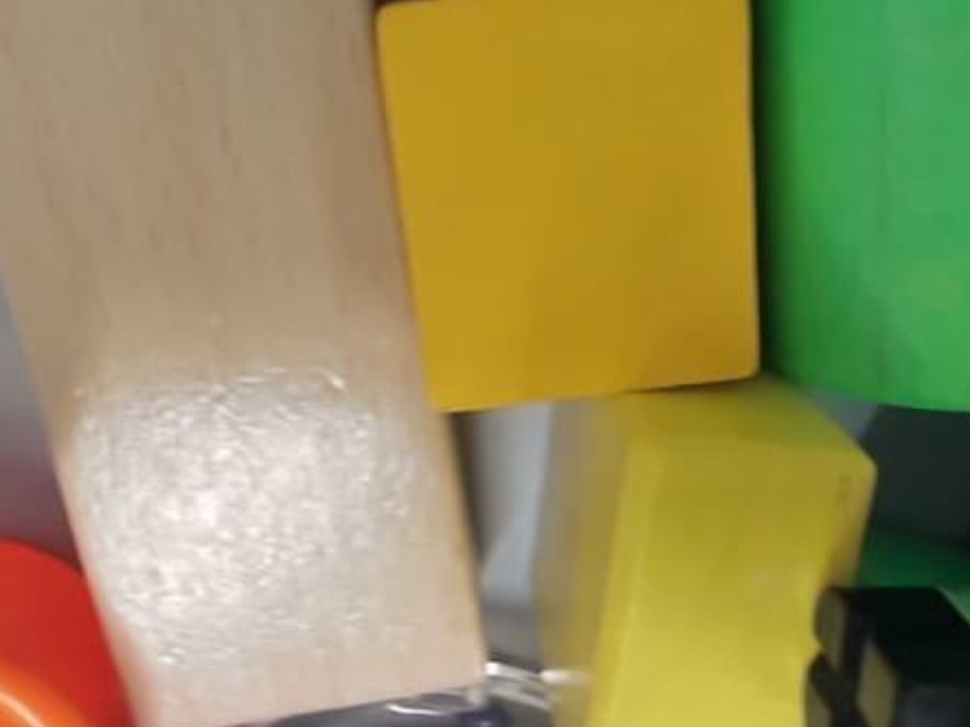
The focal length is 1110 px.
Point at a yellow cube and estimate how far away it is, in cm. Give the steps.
Position in the image: (571, 115)
Endpoints: (403, 209), (751, 166)
Span in pixels = sqrt((751 - 403)^2 + (209 - 166)^2) = 351 px
Physical span ≈ 3.4 cm
Depth = focal length * physical span / span in pixels = 1110 * 3.4 / 351 = 10.8 cm
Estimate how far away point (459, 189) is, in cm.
10.6
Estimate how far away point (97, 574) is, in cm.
12.9
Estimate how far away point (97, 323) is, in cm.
12.1
